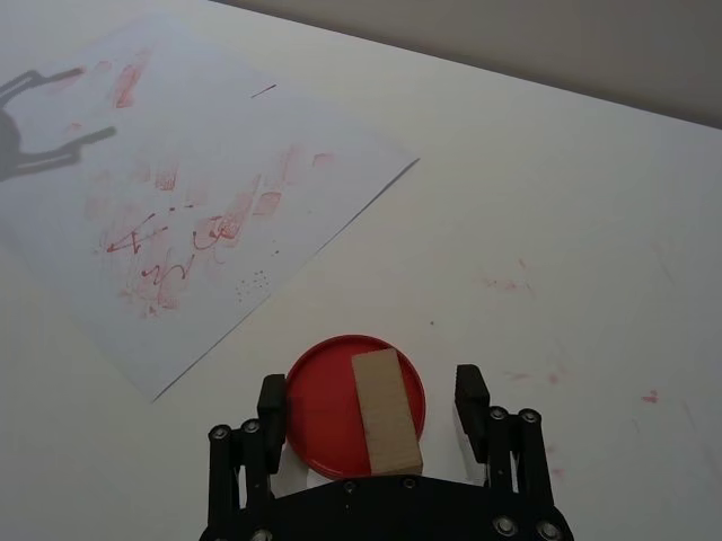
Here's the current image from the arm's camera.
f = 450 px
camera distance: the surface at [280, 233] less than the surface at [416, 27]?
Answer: Yes
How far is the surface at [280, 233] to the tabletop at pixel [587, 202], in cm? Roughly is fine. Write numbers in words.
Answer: Nineteen centimetres
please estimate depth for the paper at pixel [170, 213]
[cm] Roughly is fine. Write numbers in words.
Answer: Twenty-seven centimetres
